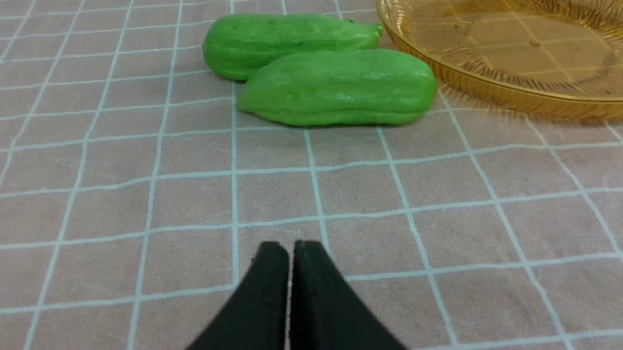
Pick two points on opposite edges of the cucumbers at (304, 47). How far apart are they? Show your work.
Real span ≈ 12.2 cm
Edge pixels: (202, 47), (374, 47)
Span in pixels = 374 - 202 = 172 px
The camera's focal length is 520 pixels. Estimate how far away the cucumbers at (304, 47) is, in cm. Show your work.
Depth = focal length × real span / span in pixels = 520 × 12.2 / 172 = 36.9 cm
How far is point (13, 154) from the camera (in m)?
0.330
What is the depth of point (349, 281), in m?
0.254
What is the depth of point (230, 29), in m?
0.363
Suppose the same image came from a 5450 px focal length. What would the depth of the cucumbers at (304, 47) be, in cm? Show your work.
Depth = focal length × real span / span in pixels = 5450 × 12.2 / 172 = 386.6 cm
